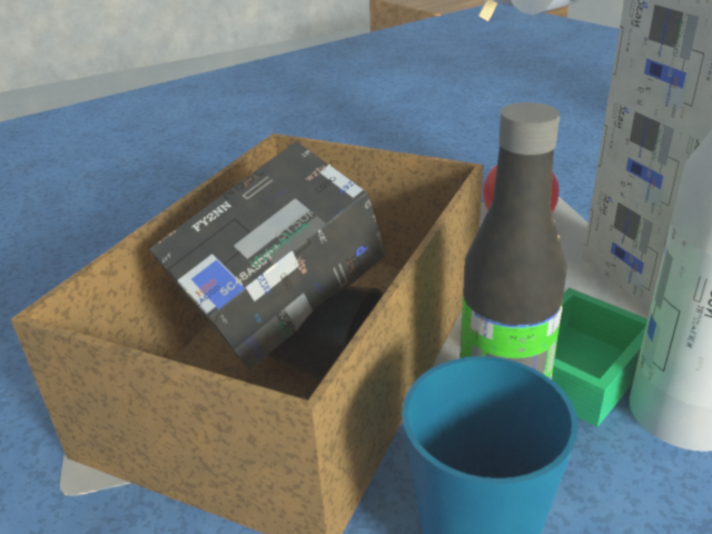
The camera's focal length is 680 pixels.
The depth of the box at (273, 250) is 0.435 m.
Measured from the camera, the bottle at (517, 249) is 0.371 m away.
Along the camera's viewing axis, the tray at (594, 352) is 0.534 m out.
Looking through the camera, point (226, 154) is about 0.899 m away.
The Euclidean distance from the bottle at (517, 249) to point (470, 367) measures 0.070 m.
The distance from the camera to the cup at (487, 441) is 0.396 m.
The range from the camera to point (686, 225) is 0.390 m.
